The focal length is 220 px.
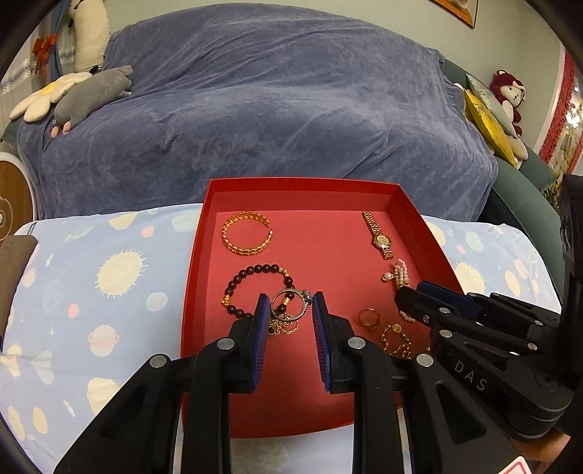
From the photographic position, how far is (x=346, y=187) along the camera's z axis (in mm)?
268

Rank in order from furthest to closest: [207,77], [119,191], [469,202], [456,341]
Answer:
[469,202], [207,77], [119,191], [456,341]

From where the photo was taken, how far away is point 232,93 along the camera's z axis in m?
0.638

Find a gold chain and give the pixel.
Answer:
[397, 339]

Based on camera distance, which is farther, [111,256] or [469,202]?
[469,202]

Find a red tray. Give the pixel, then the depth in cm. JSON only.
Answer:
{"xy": [302, 182], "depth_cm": 25.6}

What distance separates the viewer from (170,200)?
2.198 ft

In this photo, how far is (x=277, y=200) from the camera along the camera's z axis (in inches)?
10.55

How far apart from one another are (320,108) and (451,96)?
101.2cm

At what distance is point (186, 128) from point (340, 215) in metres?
0.543

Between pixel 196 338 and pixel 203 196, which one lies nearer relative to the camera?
pixel 196 338

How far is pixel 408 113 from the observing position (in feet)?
2.451

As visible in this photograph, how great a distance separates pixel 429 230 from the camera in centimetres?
21.8

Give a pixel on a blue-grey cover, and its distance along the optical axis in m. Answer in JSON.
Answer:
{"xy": [292, 102], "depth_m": 0.607}

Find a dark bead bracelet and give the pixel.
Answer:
(255, 284)

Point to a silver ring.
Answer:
(290,305)

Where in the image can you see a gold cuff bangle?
(247,233)

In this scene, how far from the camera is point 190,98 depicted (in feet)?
2.027

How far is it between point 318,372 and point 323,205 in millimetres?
196

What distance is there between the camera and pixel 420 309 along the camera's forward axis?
4.88 inches

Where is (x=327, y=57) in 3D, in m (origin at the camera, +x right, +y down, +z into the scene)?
(0.153, -0.842, 0.746)

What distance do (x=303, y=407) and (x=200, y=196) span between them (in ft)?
2.206

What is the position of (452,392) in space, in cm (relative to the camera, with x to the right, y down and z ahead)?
(5.1, 4.7, 4.7)
